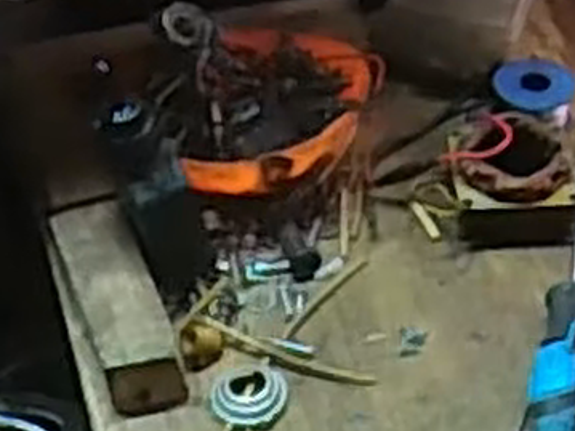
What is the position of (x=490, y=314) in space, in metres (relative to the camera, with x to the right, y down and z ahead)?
(0.117, 0.057, 0.715)

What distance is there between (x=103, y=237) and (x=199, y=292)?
0.059 meters

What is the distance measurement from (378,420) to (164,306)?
0.128 metres

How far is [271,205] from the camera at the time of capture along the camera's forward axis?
77.4cm

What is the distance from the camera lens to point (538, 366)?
0.650 metres

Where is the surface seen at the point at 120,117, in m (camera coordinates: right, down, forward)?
(-0.082, -0.049, 0.670)

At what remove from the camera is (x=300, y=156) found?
0.735 m

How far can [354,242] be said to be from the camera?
749 millimetres

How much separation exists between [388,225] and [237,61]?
0.133m

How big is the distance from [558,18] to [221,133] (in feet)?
1.017

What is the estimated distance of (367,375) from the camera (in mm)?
684

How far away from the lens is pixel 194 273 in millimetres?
721

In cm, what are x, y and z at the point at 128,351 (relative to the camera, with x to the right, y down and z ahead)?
(-8.0, 7.0, 66.2)

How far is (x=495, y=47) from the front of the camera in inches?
33.37

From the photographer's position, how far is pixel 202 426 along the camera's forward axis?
662 millimetres

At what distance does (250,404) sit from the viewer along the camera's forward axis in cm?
66.2

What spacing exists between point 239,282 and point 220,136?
0.084m
